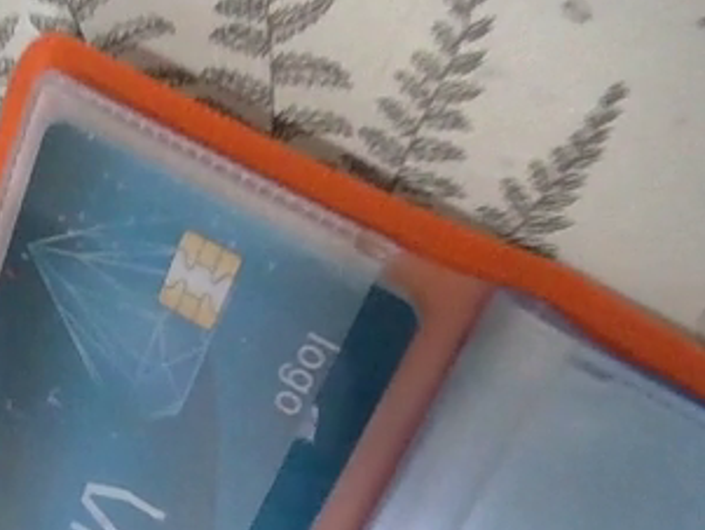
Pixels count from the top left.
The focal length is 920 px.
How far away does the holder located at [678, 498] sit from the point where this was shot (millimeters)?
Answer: 105 mm
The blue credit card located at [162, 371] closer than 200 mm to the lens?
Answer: yes
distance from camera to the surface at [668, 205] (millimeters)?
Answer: 110 mm
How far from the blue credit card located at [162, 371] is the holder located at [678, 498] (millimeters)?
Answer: 63 mm
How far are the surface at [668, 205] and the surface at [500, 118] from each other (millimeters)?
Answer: 22 mm
